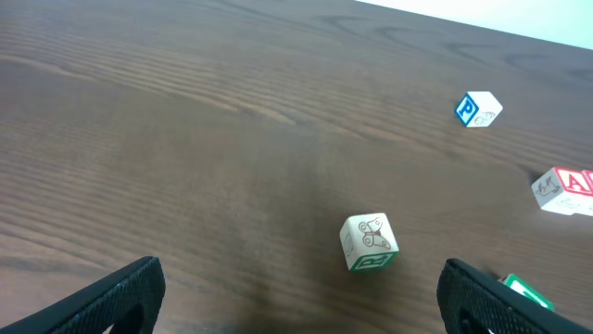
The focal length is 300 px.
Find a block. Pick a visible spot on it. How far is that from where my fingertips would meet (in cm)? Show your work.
Where the fingertips would meet: pixel (295, 274), depth ≈ 9.5 cm
Block: pixel (369, 245), depth ≈ 20.4 cm
Ahead = object depth − fingertip depth = 20.4 − 9.5 = 10.9 cm
Right of the fingertips ≈ 4.9 cm
Down from the fingertips ≈ 1.9 cm
Distance = √(ahead² + right² + down²) = √(10.9² + 4.9² + 1.9²) = 12.1 cm
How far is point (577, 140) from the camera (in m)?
0.356
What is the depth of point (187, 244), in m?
0.221
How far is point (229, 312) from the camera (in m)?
0.196
